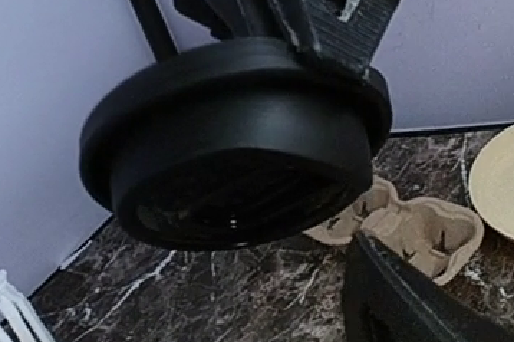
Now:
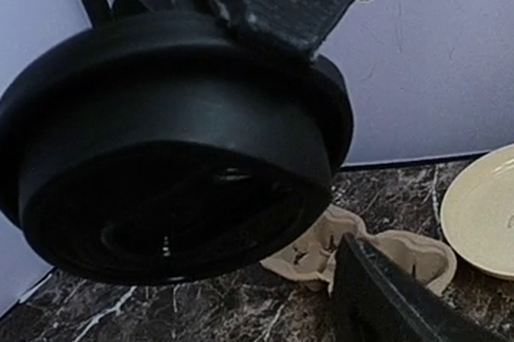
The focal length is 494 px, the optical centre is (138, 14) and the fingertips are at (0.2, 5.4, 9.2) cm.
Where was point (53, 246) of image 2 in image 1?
[144, 225]
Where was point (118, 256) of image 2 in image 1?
[193, 229]
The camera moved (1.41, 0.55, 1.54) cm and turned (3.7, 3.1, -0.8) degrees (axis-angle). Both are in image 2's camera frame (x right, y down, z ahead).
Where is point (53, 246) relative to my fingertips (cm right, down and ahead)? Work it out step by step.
Same point in image 1: (144, 225)
Lens distortion: too large to triangulate
Depth ≈ 10.2 cm
Right of the camera ≈ -1.9 cm
Down from the camera ≈ 5.2 cm
From the fingertips = (right, down, depth) − fingertips = (-1.9, 5.2, 10.2) − (0.2, 5.4, 9.2) = (-2.1, -0.2, 1.0) cm
Between the fingers? maybe
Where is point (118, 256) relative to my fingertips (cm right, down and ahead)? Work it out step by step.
Same point in image 1: (193, 229)
Lens distortion: too large to triangulate
Depth ≈ 10.7 cm
Right of the camera ≈ -0.5 cm
Down from the camera ≈ 5.7 cm
From the fingertips = (right, down, depth) − fingertips = (-0.5, 5.7, 10.7) − (0.2, 5.4, 9.2) = (-0.7, 0.3, 1.5) cm
Between the fingers? maybe
